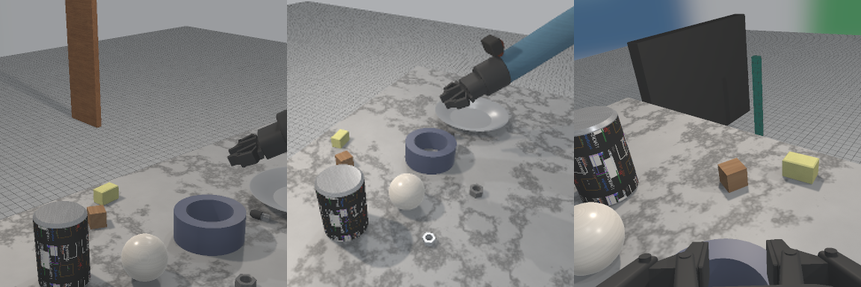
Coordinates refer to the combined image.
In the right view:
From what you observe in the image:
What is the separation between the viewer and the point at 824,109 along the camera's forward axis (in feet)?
7.056

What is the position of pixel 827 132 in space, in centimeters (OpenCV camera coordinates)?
(72.2, -7.7, 186.5)

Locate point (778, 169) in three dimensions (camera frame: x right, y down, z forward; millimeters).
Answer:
(85, 36, 397)

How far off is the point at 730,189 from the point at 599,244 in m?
0.163

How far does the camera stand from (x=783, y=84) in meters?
2.684

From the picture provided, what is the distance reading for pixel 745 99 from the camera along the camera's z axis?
2176mm

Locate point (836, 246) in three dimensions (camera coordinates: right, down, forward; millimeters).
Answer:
(118, 102, 279)

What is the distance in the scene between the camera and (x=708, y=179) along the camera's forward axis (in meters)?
0.395

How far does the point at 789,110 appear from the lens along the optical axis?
2.192 metres

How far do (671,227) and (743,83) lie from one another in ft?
6.146

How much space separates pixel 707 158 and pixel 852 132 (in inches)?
65.21

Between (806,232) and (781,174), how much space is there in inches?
4.03

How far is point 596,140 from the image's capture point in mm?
323

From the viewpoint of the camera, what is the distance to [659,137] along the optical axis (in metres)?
0.513

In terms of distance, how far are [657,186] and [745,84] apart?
1813mm

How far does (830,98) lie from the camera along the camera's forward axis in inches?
91.17

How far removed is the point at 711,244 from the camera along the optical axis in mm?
241
